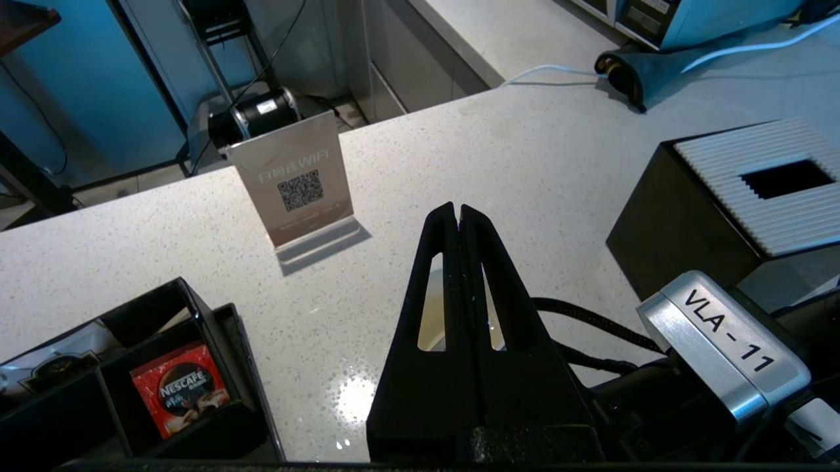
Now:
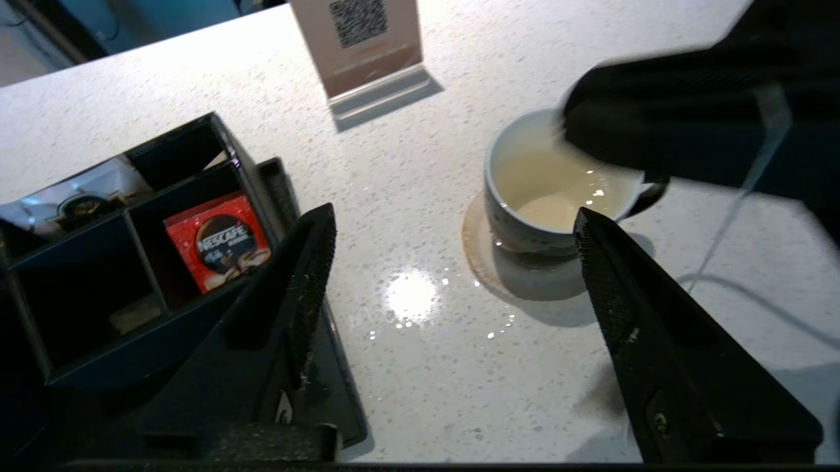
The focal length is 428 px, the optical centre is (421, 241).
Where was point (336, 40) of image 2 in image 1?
[282, 207]
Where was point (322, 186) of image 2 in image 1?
[270, 325]
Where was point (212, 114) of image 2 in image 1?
[180, 278]
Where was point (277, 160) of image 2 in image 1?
[231, 305]
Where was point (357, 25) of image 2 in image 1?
[299, 195]
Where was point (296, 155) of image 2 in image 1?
[247, 298]
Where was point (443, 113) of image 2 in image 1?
[371, 257]
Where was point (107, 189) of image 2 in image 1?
[81, 349]
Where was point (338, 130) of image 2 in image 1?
[284, 274]
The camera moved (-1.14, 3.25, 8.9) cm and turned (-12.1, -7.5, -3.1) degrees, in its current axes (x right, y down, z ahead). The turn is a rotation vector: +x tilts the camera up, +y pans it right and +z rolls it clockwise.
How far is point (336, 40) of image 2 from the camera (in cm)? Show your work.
Match in image 1: (282, 207)
Lens distortion: small
Without the rotation = (282, 207) rotated by (12.1, 7.5, 3.1) degrees = (342, 110)
Shift in y = 110 − 40 = 70 px
Pixels from centre = 110 − 241 = -131 px
Depth = (focal length × move down − pixels from centre × move ahead) ÷ shift = (428 × 3.25 − (-131) × 8.9) ÷ 70 = (1391 − (-1165.9)) ÷ 70 = 2556.9 ÷ 70 = 36.5 cm
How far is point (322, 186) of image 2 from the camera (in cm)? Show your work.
Match in image 1: (270, 325)
Lens distortion: small
Without the rotation = (270, 325) rotated by (12.1, 7.5, 3.1) degrees = (331, 226)
Shift in y = 226 − 186 = 40 px
Pixels from centre = 226 − 241 = -15 px
Depth = (focal length × move down − pixels from centre × move ahead) ÷ shift = (428 × 3.25 − (-15) × 8.9) ÷ 40 = (1391 − (-133.5)) ÷ 40 = 1524.5 ÷ 40 = 38.1 cm
